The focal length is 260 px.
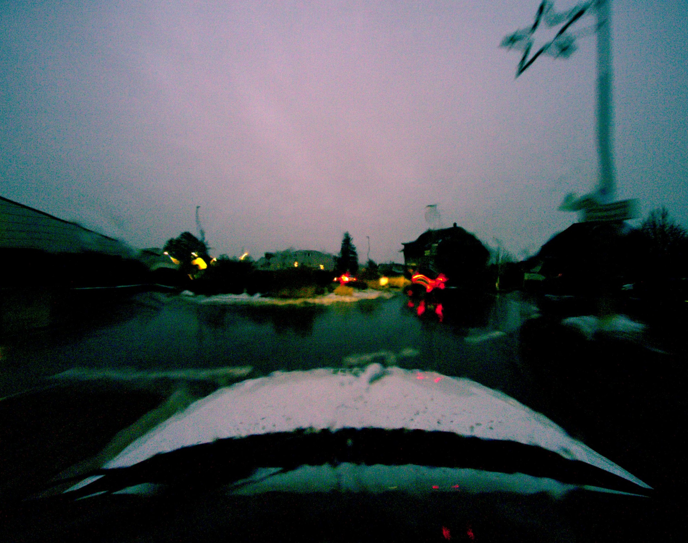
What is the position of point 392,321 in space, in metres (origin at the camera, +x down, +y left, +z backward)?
(1.43, -1.41, -7.52)

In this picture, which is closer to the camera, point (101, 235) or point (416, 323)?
point (416, 323)

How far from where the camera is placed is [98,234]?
26.7m

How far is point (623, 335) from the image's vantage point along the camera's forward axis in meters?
4.35

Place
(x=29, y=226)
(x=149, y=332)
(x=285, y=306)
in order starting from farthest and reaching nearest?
(x=29, y=226)
(x=285, y=306)
(x=149, y=332)

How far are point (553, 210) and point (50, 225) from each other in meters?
35.8

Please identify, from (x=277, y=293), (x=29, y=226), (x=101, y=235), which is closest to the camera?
(x=277, y=293)

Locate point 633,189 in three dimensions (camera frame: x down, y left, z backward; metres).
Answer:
(-1.27, -4.53, -3.97)

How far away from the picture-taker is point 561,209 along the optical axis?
15.0 feet

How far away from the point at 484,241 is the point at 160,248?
45026 mm

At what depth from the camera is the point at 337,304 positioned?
12.2 meters

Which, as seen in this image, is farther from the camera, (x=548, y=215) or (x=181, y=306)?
(x=181, y=306)

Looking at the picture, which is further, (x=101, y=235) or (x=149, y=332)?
(x=101, y=235)

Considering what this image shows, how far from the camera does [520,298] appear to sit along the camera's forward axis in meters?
17.6

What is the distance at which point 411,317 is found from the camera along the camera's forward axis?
26.6ft

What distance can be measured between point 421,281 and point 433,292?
3.38 ft

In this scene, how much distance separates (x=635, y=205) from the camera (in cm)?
404

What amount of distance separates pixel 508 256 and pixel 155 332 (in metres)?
35.4

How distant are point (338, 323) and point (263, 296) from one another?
237 inches

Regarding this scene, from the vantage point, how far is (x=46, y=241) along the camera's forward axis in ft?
77.7

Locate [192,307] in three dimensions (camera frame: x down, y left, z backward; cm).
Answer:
(155, 662, -1158)

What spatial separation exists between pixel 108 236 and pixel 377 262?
39.2 meters

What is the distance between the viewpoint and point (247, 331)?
6.34m
